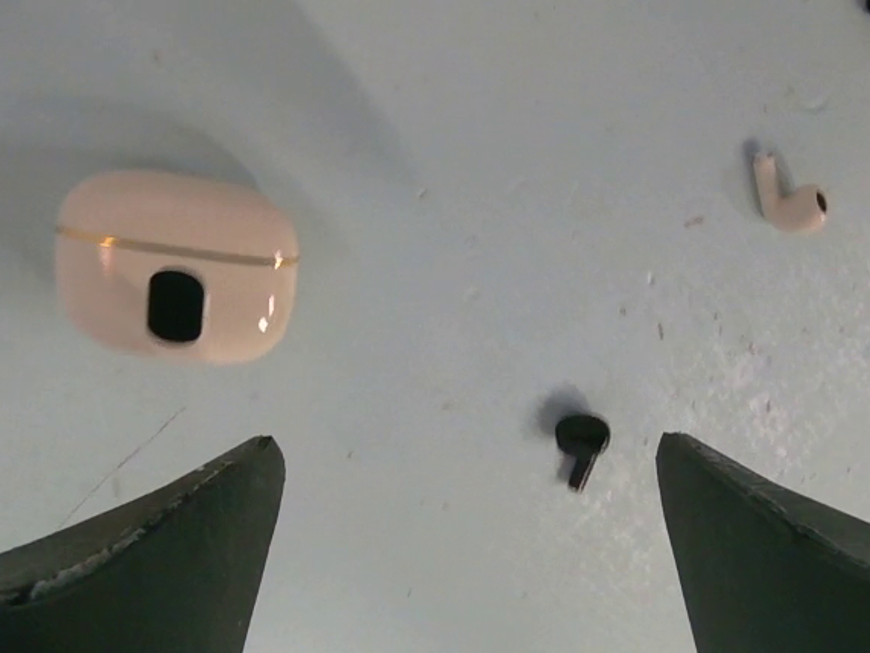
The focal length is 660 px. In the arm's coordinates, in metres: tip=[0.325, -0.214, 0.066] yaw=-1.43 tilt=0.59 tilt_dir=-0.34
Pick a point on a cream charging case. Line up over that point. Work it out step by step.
Cream charging case: pixel (177, 242)
Going straight down, the gripper lands at: (414, 366)
Offset right in the image ≈ -0.058 m
Offset up in the image ≈ 0.044 m
Image right, in the arm's axes = (cos(yaw), sin(yaw)) = (cos(-1.43), sin(-1.43)) = (0.140, -0.990)
Image up, in the arm's axes = (-sin(yaw), cos(yaw)) = (0.990, 0.140)
Move = offset right · image right + offset up · image up = -0.058 · (0.140, -0.990) + 0.044 · (0.990, 0.140) = (0.035, 0.064) m
Target = tip + move = (0.325, -0.214) + (0.035, 0.064) = (0.360, -0.150) m
Distance to move = √(0.035² + 0.064²) = 0.073 m
Lined up before the move (within 0.02 m)? 0.073 ≥ 0.02, so no
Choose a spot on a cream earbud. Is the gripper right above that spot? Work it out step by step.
Cream earbud: pixel (794, 212)
Going straight down, the gripper lands at: (414, 366)
Offset right in the image ≈ 0.125 m
Offset up in the image ≈ 0.042 m
Image right, in the arm's axes = (cos(yaw), sin(yaw)) = (cos(-1.43), sin(-1.43)) = (0.140, -0.990)
Image up, in the arm's axes = (-sin(yaw), cos(yaw)) = (0.990, 0.140)
Move = offset right · image right + offset up · image up = 0.125 · (0.140, -0.990) + 0.042 · (0.990, 0.140) = (0.059, -0.118) m
Target = tip + move = (0.325, -0.214) + (0.059, -0.118) = (0.384, -0.332) m
Distance to move = √(0.059² + (-0.118)²) = 0.132 m
Lined up (within 0.02 m)? 0.132 ≥ 0.02, so no
